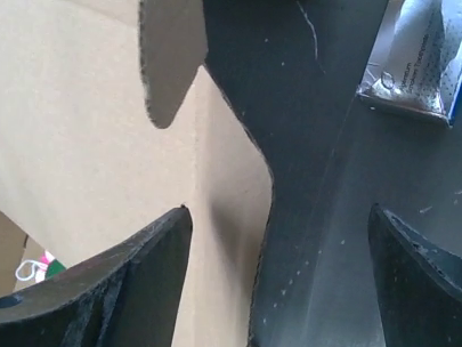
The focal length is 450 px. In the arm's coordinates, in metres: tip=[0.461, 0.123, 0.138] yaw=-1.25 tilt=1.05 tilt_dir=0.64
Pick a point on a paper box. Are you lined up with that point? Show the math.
Paper box: at (66, 26)
Spot straight below the gripper: (279, 217)
Error right in the image ≈ -0.086 m
Error up in the image ≈ 0.073 m
Image right, in the arm's axes = (cos(yaw), sin(yaw)) = (cos(-1.25), sin(-1.25)) = (0.315, -0.949)
Image up, in the arm's axes = (-sin(yaw), cos(yaw)) = (0.949, 0.315)
Move = error right × image right + error up × image up = -0.086 × (0.315, -0.949) + 0.073 × (0.949, 0.315) = (0.042, 0.105) m
New position = tip + move = (0.461, 0.123) + (0.042, 0.105) = (0.503, 0.228) m
Length of the move = √(0.042² + 0.105²) = 0.113 m
Lined up (within 0.02 m)? 0.113 ≥ 0.02, so no
